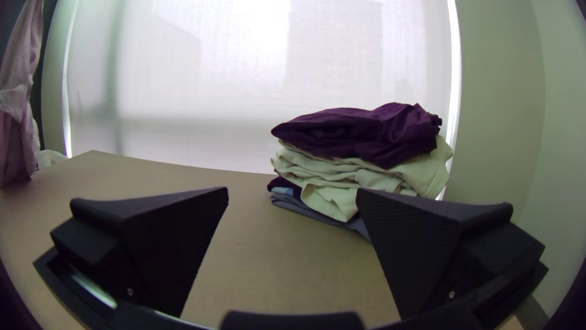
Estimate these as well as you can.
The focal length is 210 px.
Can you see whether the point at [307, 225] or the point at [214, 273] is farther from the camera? The point at [307, 225]
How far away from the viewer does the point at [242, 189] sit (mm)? 465 mm
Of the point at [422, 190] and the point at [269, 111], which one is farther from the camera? The point at [269, 111]
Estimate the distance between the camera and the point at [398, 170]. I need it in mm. 263 mm
